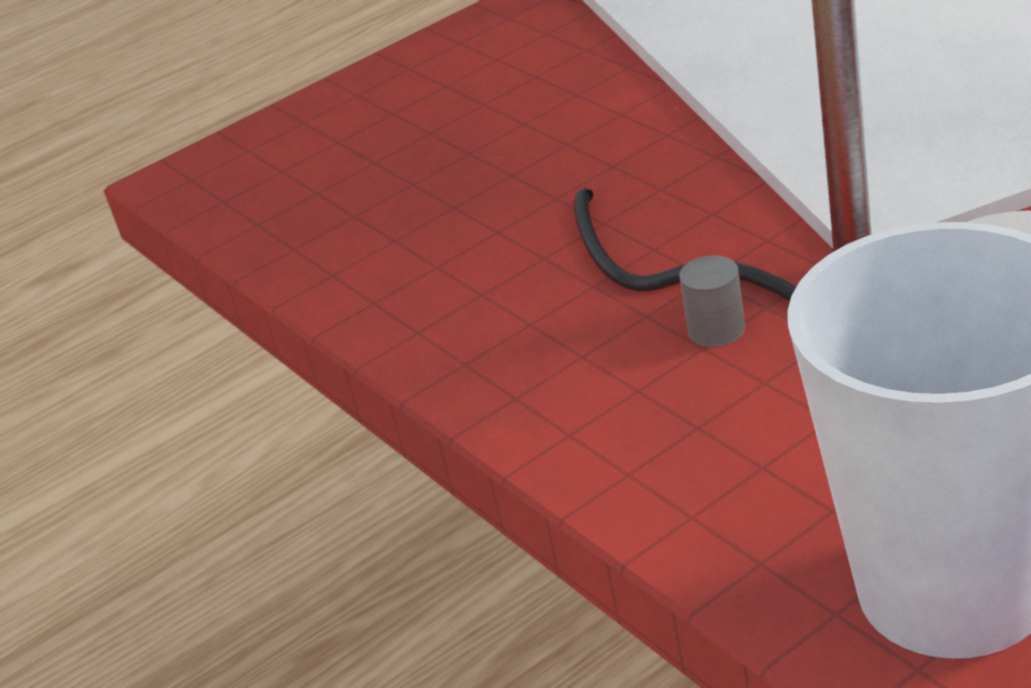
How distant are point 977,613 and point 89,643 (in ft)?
3.735

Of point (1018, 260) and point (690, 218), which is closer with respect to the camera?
point (1018, 260)

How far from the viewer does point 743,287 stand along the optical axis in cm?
59.9

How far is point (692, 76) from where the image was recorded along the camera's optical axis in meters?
0.715

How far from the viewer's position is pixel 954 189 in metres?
0.611

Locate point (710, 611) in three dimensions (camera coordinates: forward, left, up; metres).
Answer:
(0.477, -0.055, -0.075)

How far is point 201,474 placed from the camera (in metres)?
1.607

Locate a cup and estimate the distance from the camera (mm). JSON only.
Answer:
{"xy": [922, 453], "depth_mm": 396}

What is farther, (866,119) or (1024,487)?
(866,119)

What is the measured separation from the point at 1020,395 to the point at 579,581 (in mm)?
183

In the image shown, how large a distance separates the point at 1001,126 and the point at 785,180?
85 mm

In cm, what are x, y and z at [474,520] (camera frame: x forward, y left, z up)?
(148.4, 3.6, -15.4)

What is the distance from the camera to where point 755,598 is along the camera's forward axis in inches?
18.81

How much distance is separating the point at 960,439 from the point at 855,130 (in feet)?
0.622

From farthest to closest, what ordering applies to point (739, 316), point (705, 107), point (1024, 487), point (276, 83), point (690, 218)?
point (276, 83), point (705, 107), point (690, 218), point (739, 316), point (1024, 487)

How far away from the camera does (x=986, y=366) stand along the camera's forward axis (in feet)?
1.485

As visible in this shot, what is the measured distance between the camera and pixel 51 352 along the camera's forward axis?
1827mm

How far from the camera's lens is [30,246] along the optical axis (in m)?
2.022
